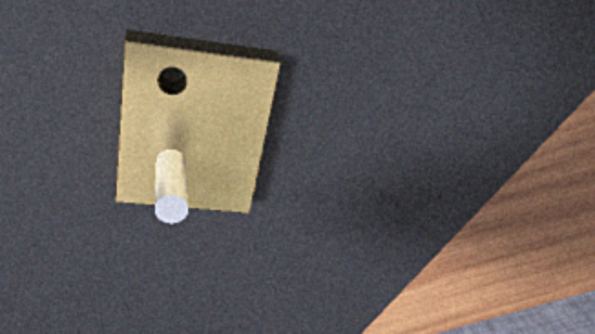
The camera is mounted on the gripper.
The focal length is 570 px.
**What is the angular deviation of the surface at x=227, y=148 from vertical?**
Approximately 90 deg

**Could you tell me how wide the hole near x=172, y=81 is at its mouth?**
Approximately 11mm

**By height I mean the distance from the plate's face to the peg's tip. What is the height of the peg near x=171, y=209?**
Approximately 35mm

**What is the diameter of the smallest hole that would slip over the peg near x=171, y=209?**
Approximately 12mm

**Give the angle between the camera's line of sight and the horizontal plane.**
Approximately 59 deg

